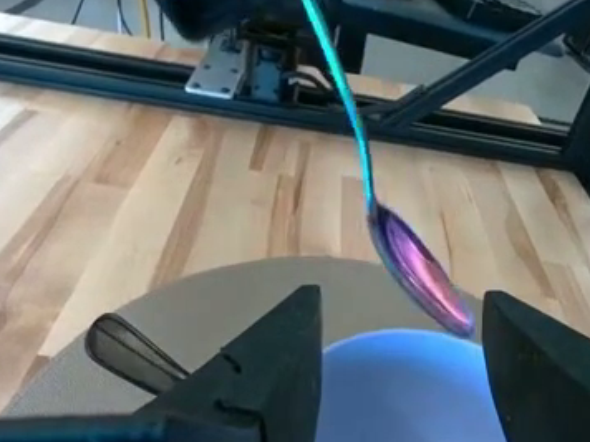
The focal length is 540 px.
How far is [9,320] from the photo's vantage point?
0.354m

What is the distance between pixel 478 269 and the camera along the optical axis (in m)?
0.446

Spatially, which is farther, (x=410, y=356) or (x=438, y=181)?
(x=438, y=181)

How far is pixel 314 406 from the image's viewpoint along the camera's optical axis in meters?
0.093

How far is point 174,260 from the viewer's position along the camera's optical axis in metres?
0.413

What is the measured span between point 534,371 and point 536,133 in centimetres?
63.4

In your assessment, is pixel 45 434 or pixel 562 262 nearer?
pixel 45 434

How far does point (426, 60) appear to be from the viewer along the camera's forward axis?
859 millimetres

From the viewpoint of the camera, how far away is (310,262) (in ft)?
1.403

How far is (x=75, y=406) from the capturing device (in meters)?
0.310

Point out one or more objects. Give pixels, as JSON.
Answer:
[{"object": "spoon", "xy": [410, 260]}]

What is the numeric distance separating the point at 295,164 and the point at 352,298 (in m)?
0.186

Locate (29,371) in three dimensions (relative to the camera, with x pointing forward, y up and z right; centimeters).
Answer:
(32.6, -8.6, -15.0)

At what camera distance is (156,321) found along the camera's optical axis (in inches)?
14.27

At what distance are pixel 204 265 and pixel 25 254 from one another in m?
0.122

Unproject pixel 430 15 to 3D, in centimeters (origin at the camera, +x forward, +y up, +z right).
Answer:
(83.1, 32.7, 21.6)

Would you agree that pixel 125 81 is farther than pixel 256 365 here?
Yes

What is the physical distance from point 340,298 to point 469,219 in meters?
0.182
